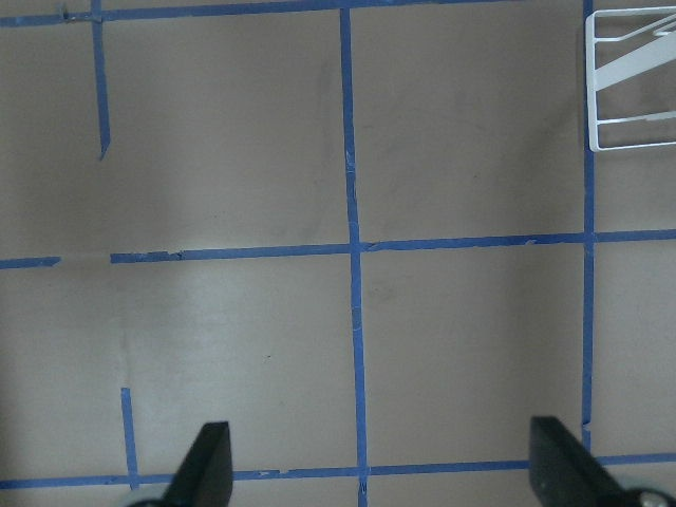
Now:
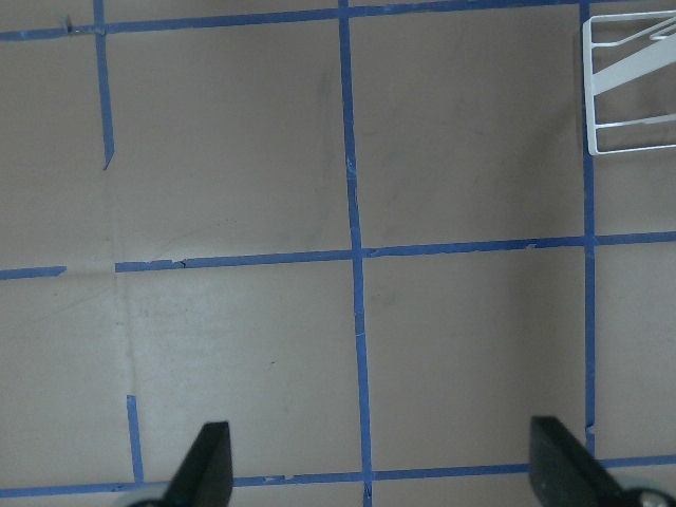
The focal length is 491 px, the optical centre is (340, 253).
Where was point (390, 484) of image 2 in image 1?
[385, 479]
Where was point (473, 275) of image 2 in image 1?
[472, 270]
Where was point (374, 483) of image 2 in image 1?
[369, 478]
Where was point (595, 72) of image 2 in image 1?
[597, 67]
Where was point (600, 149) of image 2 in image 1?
[601, 145]
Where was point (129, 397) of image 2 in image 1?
[123, 390]
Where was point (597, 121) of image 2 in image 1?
[599, 117]
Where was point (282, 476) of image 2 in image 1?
[277, 471]
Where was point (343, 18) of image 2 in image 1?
[344, 8]
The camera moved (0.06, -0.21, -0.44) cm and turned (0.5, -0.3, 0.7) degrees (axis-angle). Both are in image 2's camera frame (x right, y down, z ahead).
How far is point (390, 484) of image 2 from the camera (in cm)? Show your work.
Match in image 1: (385, 479)
Lens distortion: small
Corrected for the turn = (385, 479) rotated by (-0.5, 0.3, -0.7) degrees = (391, 484)
Disparity in x = 391 − 390 = 1 px, too small to triangulate
Depth by eye ≈ 52.8 cm
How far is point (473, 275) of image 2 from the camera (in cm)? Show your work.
Match in image 1: (472, 270)
Lens distortion: small
Corrected for the turn = (472, 270) rotated by (-0.5, 0.3, -0.7) degrees = (475, 273)
Disparity in x = 475 − 473 = 2 px, too small to triangulate
Depth by eye ≈ 50.6 cm
